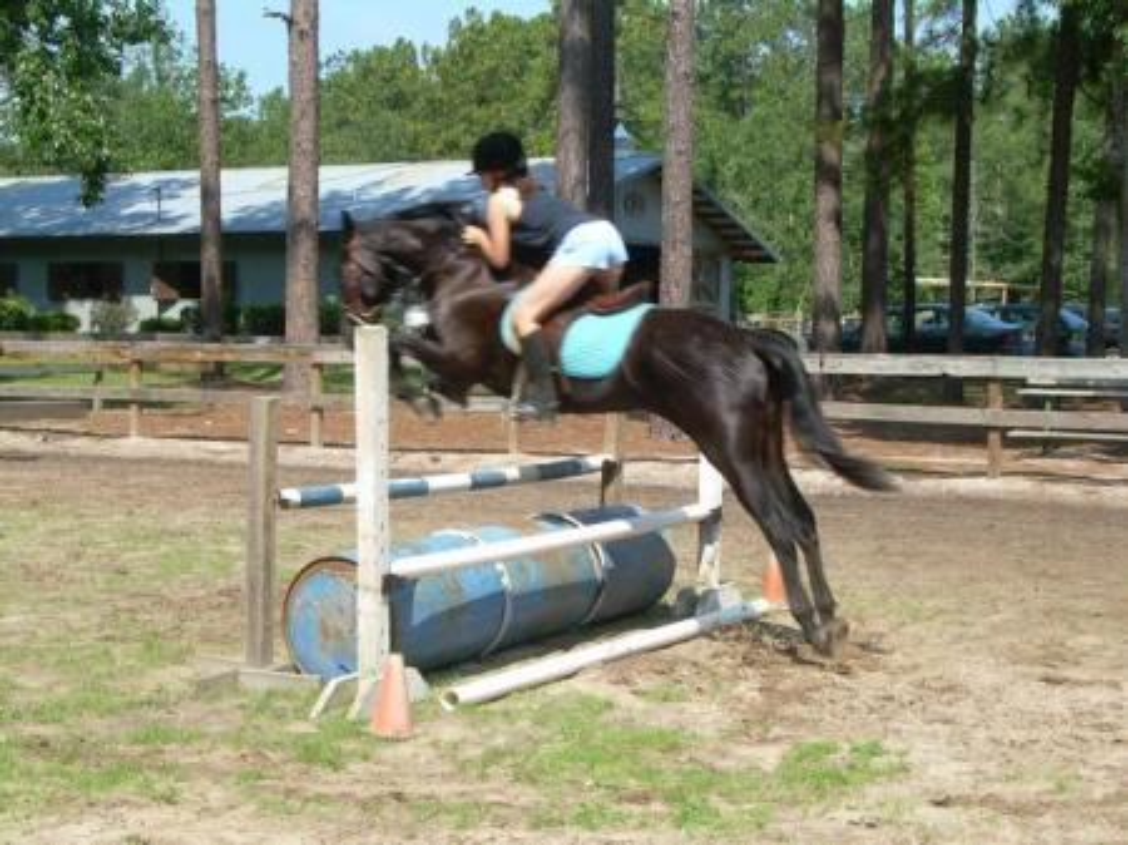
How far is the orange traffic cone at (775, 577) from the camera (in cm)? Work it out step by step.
Opposite edges: (770, 554), (774, 605)
Actual size ~ 28.0 cm
Apparent size = sqrt((774 - 770)**2 + (605 - 554)**2) = 51 px
Focal length ~ 1570 px
Depth = focal length * actual size / apparent size = 1570 * 28.0 / 51 = 862.0 cm
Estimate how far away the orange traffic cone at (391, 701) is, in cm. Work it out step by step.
Opposite edges: (392, 653), (392, 738)
Actual size ~ 32.1 cm
Apparent size = 738 - 653 = 85 px
Depth = focal length * actual size / apparent size = 1570 * 32.1 / 85 = 592.9 cm
